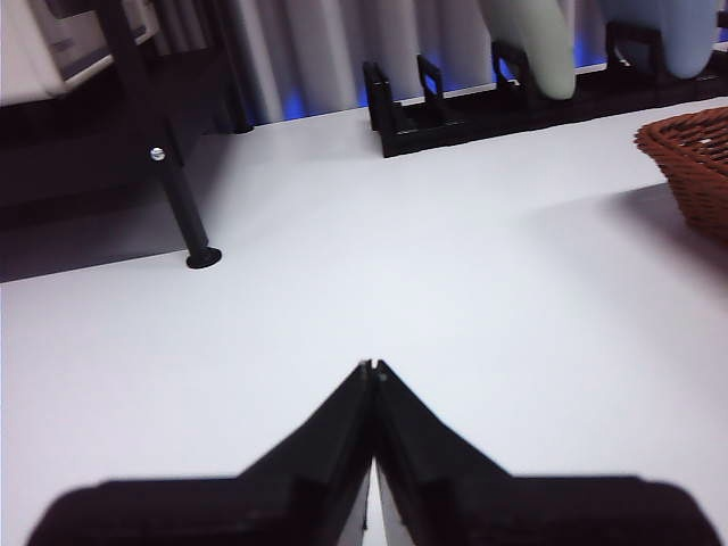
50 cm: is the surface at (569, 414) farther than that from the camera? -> No
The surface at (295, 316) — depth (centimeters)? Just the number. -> 34
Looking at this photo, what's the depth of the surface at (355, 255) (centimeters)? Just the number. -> 40
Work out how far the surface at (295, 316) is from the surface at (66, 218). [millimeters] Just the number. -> 334
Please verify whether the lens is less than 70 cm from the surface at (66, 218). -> Yes
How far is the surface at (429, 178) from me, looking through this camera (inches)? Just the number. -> 20
